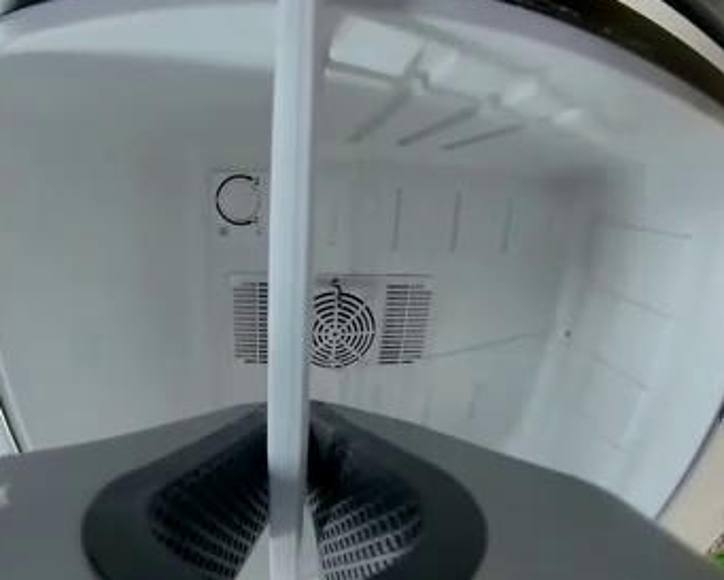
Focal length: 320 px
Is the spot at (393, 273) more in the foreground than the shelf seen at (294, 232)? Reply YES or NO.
NO
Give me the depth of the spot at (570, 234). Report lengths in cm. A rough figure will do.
34 cm
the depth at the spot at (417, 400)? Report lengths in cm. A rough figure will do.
36 cm
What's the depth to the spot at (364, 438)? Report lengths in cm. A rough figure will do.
8 cm
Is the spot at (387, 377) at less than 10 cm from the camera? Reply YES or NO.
NO
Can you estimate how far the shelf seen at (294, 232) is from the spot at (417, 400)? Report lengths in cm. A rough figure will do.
33 cm
